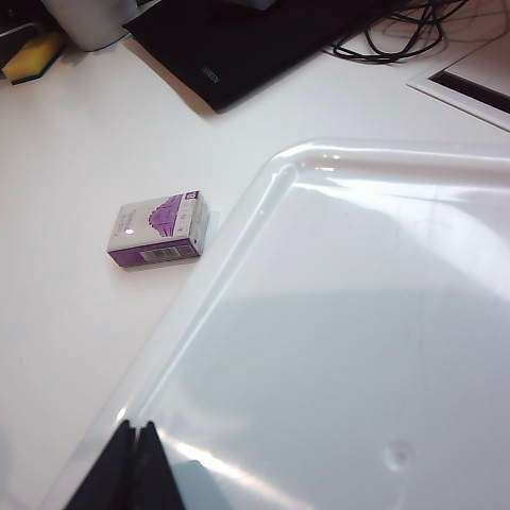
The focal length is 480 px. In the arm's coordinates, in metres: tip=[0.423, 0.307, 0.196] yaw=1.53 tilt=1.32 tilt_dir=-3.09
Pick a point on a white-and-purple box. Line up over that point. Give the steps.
White-and-purple box: pixel (158, 227)
Going straight down, the gripper lands: below the image
Offset right in the image ~ -0.076 m
Offset up in the image ~ 0.237 m
Image right, in the arm's axes = (cos(yaw), sin(yaw)) = (cos(1.53), sin(1.53)) = (0.041, 0.999)
Image up, in the arm's axes = (-sin(yaw), cos(yaw)) = (-0.999, 0.041)
Move = offset right * image right + offset up * image up = -0.076 * (0.041, 0.999) + 0.237 * (-0.999, 0.041) = (-0.240, -0.066) m
New position = tip + move = (0.423, 0.307) + (-0.240, -0.066) = (0.183, 0.241) m
Distance to move = sqrt((-0.240)**2 + (-0.066)**2) = 0.249 m
Already lined up (within 0.02 m)? 0.249 >= 0.02, so no
